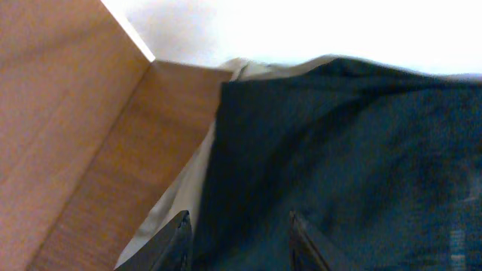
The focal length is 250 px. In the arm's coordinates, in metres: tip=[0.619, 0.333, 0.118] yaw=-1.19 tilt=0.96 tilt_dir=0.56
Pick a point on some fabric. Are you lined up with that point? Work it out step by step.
Fabric: at (347, 145)
Where the gripper would land if lowered straight down: (274, 242)
Error right in the picture ≈ 0.067 m
Error up in the picture ≈ 0.078 m
Picture right, in the arm's axes = (cos(yaw), sin(yaw)) = (cos(-1.19), sin(-1.19)) = (0.372, -0.928)
Picture up, in the arm's axes = (-sin(yaw), cos(yaw)) = (0.928, 0.372)
Move = error right × picture right + error up × picture up = 0.067 × (0.372, -0.928) + 0.078 × (0.928, 0.372) = (0.097, -0.033) m
Goal = tip + move = (0.619, 0.333) + (0.097, -0.033) = (0.716, 0.300) m
Length of the move = √(0.097² + (-0.033)²) = 0.102 m
Lined up (within 0.02 m)? 0.102 ≥ 0.02, so no
